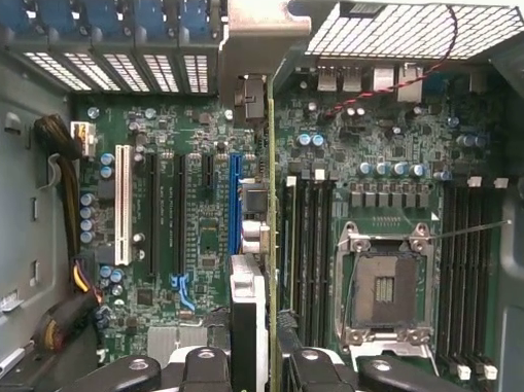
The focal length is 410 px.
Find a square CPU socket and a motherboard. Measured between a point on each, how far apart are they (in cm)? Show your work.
Square CPU socket: at (386, 278), depth ~ 31.0 cm
Motherboard: at (375, 173), depth ~ 30.7 cm
Gap across the image ~ 8.1 cm
Depth gap = 31.0 - 30.7 = 0.3 cm
Straight-line distance = sqrt(gap across the image**2 + depth gap**2) = sqrt(8.1**2 + 0.3**2) = 8.1 cm
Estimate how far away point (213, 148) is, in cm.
30.3
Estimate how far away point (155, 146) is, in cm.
30.2
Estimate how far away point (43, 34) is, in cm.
18.8
